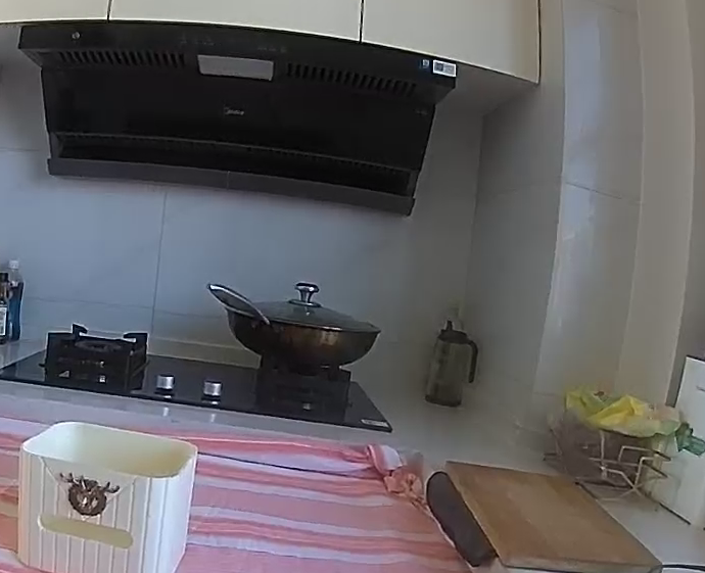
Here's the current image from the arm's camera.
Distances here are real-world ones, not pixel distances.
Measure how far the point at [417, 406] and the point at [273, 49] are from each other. My estimate is 0.808 meters.
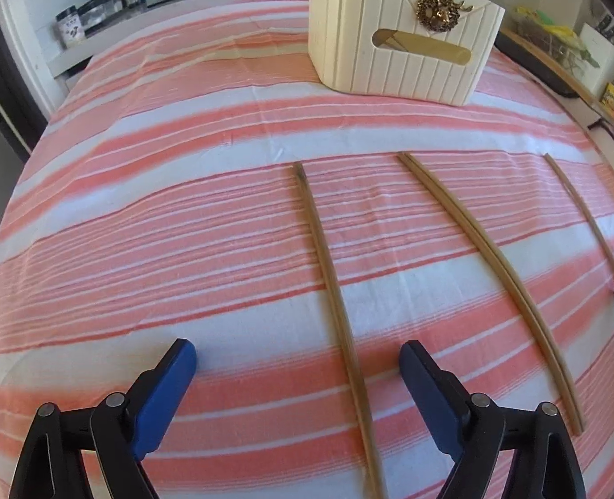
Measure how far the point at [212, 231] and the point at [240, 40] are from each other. My estimate is 0.295 meters.
